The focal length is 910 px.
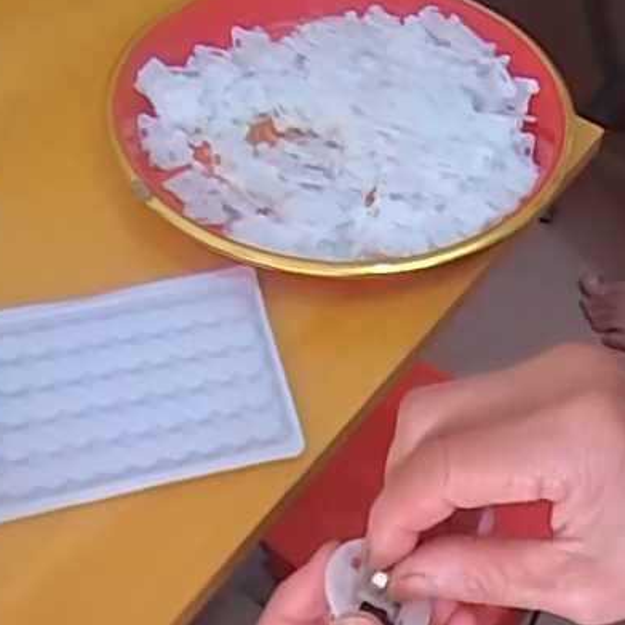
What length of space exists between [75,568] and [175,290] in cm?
12.3

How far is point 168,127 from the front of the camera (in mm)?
447

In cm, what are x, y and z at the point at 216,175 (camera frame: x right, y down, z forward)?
(-4.5, -6.4, 43.3)

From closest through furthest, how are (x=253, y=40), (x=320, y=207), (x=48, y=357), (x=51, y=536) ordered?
(x=51, y=536)
(x=48, y=357)
(x=320, y=207)
(x=253, y=40)

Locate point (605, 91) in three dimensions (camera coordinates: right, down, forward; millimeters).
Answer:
(381, -287, 1166)

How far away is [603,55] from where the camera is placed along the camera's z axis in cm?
112.7

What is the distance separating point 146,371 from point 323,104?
0.552 ft

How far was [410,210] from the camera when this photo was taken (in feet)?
1.357

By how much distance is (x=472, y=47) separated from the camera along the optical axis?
1.572ft

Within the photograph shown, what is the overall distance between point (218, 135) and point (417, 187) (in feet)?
0.337

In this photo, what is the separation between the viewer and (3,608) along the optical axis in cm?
32.4

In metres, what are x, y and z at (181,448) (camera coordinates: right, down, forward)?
(-0.050, 0.052, 0.350)

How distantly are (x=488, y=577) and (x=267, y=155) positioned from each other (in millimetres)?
257

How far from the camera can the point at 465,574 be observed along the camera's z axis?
0.803ft

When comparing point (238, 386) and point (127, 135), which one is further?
point (127, 135)

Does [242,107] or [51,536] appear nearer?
[51,536]

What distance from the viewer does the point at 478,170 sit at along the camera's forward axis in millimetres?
424

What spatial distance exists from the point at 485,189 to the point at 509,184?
0.51 inches

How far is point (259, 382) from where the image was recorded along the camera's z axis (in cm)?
36.9

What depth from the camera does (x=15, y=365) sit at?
37.1 cm

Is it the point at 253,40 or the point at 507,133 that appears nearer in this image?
the point at 507,133

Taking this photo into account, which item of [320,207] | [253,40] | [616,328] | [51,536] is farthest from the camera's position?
[616,328]

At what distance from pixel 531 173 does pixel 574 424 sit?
229 millimetres
